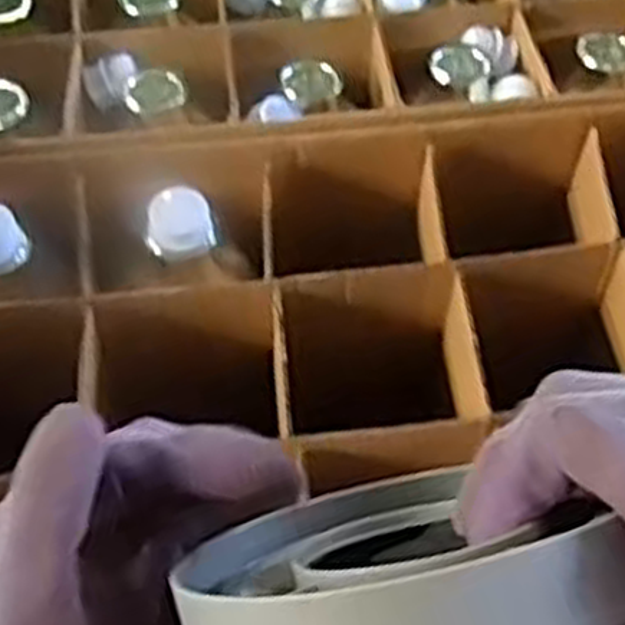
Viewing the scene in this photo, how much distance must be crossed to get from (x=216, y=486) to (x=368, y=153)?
44.7 cm

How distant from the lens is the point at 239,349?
2.191 ft

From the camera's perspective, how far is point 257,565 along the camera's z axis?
321 mm

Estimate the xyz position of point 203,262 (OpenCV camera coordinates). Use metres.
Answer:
(-0.069, -0.032, 0.694)

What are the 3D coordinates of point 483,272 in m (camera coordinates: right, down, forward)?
(0.107, -0.026, 0.686)

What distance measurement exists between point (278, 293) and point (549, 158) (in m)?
0.230

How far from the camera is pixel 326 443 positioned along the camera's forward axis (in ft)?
1.965

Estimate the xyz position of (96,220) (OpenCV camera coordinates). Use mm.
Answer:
(-139, -60, 707)

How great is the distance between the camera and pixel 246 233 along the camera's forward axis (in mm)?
723

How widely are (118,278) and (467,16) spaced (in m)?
0.334

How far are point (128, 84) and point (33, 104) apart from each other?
0.218 ft

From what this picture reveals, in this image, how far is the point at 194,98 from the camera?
2.598 ft

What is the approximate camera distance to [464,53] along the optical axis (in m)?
0.783

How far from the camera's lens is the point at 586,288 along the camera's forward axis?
2.249ft

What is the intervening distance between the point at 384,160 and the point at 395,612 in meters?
0.498

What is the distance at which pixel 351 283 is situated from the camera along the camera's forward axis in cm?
66.6

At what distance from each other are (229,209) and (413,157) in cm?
12.7

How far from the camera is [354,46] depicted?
0.799 m
